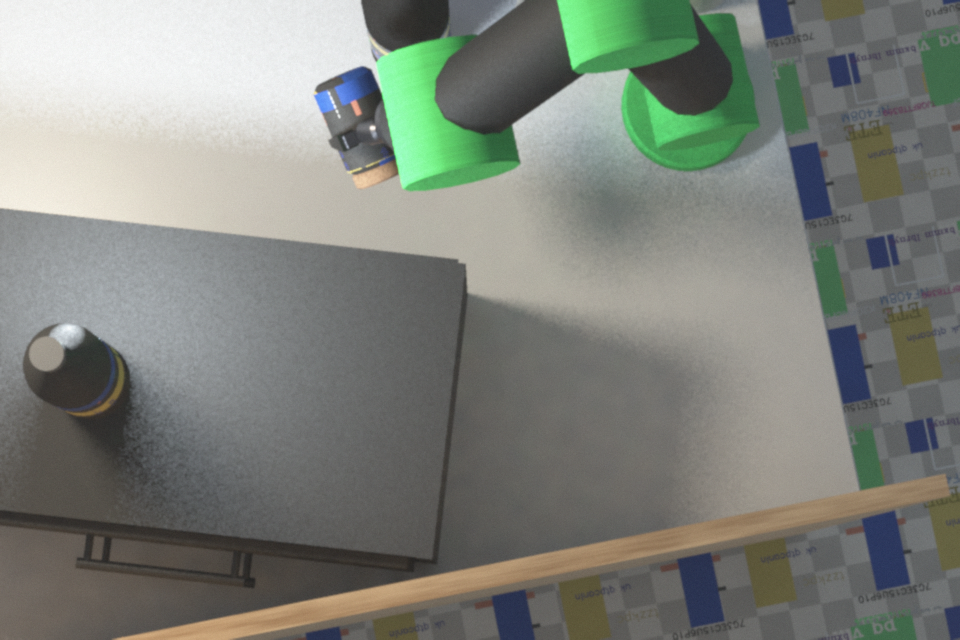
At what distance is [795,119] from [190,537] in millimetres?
1380

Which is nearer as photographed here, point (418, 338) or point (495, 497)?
point (418, 338)

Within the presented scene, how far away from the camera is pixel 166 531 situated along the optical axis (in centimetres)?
295.5

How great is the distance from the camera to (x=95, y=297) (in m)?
2.960

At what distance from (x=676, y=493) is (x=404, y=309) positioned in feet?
1.453

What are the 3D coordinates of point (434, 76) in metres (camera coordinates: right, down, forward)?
(-0.040, -0.215, 2.691)

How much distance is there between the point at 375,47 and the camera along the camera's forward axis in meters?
3.172

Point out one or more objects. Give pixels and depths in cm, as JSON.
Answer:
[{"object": "bottle", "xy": [76, 371], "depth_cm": 272.3}]

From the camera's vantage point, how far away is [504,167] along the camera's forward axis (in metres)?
2.737

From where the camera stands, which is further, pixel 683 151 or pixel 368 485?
pixel 683 151

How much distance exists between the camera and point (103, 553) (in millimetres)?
3152

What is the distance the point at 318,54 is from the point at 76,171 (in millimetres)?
289

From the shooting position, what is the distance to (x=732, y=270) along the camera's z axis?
3.261 metres

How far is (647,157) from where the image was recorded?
10.709 ft

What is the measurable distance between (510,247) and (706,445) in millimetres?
297

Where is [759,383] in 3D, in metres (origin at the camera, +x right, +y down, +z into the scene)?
(0.298, 0.068, 3.249)

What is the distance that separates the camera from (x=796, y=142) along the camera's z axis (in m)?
4.042
